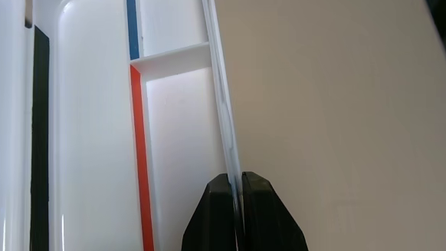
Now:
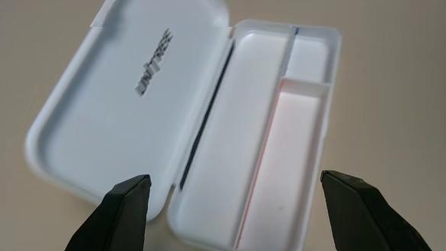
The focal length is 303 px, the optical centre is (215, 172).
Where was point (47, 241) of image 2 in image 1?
out of view
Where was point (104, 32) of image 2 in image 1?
out of view
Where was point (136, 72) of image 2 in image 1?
out of view
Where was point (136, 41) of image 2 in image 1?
out of view
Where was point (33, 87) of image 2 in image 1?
out of view
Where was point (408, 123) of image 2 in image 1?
[384, 90]
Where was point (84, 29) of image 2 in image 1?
out of view
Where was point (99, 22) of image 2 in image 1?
out of view
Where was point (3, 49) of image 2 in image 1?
out of view
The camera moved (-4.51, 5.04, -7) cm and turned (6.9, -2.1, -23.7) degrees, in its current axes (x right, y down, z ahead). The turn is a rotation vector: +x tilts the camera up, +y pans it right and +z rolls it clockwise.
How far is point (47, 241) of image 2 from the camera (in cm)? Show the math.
Same point in image 1: out of view, so can't triangulate
Depth by eye ~ 19.8 cm
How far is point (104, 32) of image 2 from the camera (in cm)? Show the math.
Same point in image 1: out of view, so can't triangulate
Depth by eye ~ 16.1 cm
